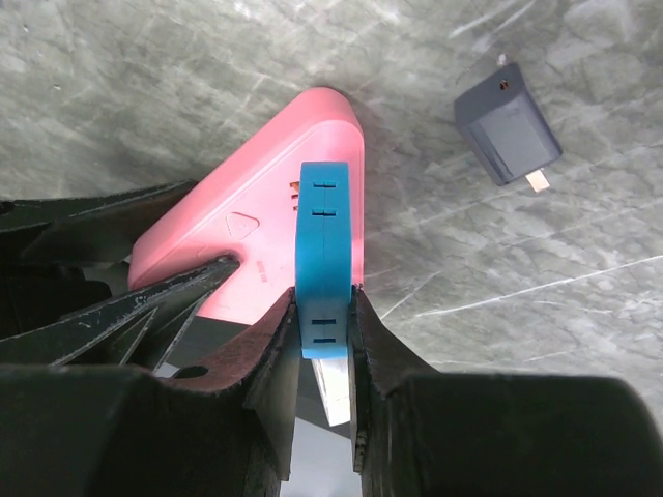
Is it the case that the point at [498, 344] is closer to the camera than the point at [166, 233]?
No
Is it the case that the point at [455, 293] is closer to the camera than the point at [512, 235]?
No
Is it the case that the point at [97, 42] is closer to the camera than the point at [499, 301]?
Yes
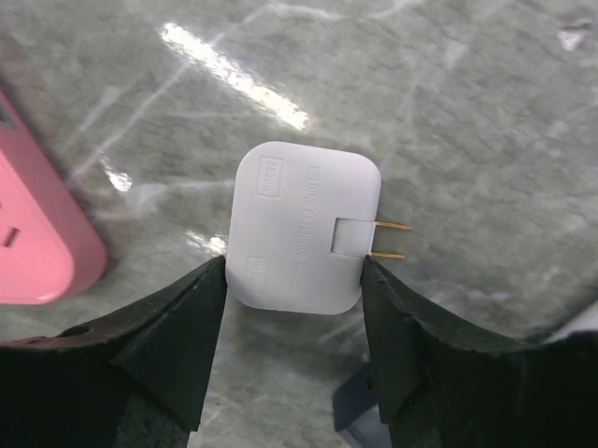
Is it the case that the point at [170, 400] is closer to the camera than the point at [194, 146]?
Yes
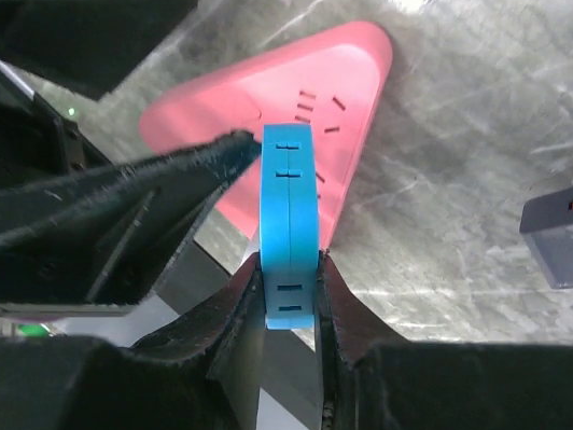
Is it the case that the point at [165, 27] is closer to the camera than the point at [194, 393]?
No
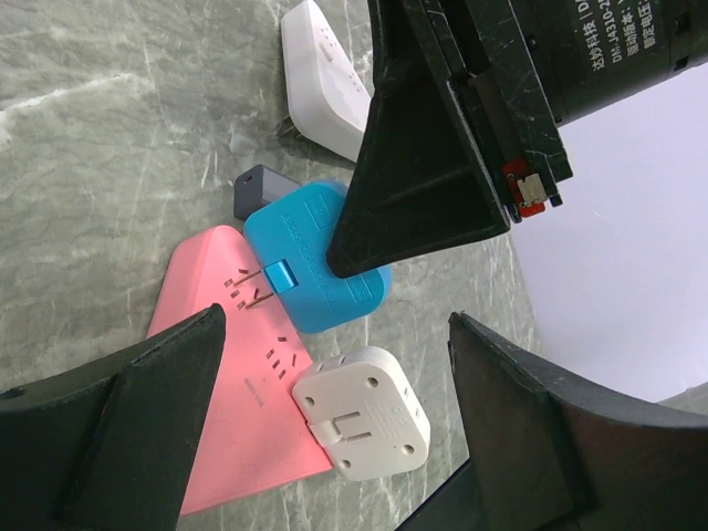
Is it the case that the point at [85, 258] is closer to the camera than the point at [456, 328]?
No
